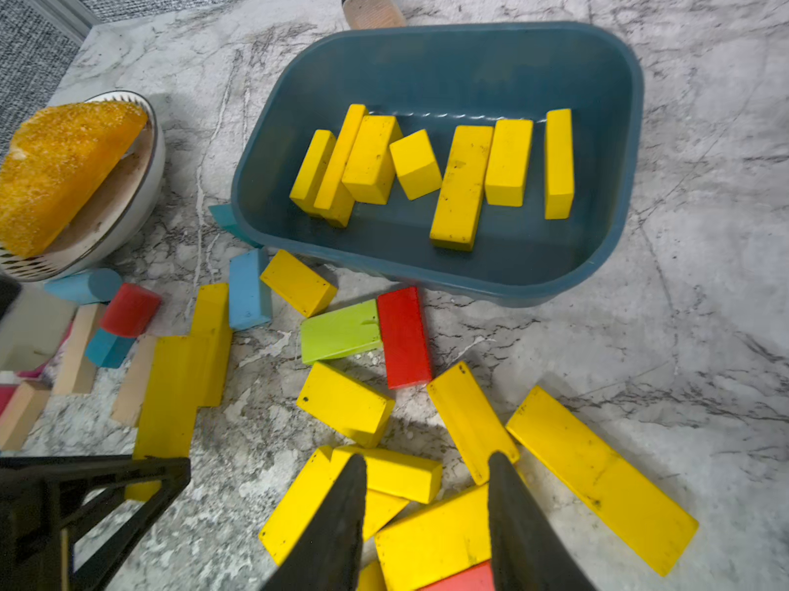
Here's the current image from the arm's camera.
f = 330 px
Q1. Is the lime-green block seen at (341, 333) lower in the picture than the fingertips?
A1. No

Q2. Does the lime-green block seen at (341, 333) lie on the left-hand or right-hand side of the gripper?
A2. Left

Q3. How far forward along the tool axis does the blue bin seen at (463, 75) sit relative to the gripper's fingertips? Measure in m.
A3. 0.219 meters

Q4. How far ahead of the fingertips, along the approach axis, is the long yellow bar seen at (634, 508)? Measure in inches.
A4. 1.6 inches

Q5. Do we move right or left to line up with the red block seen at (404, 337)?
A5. Left

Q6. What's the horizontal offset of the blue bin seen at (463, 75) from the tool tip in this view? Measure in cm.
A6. 2.5 centimeters right

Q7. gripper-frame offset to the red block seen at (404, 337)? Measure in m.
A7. 0.016 meters left, then 0.039 meters down, then 0.121 meters forward

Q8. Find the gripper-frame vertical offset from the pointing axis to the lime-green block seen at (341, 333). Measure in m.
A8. 0.044 meters down

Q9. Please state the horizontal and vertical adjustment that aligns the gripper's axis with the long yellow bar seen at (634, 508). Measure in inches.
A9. 4.1 inches right, then 3.1 inches down

